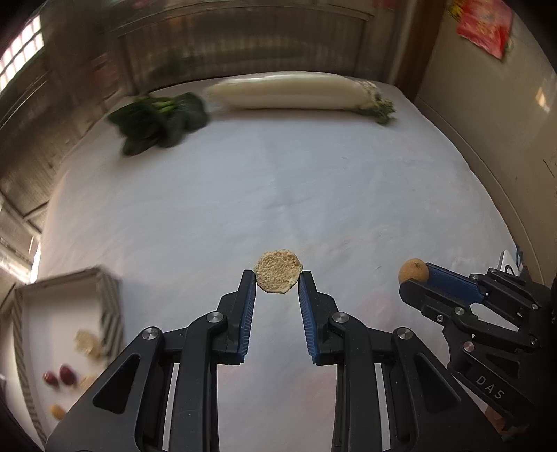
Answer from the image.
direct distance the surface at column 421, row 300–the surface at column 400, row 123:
39 centimetres.
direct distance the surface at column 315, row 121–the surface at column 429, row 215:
23 centimetres.
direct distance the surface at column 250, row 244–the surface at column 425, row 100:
72 centimetres.
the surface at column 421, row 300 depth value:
11 centimetres.
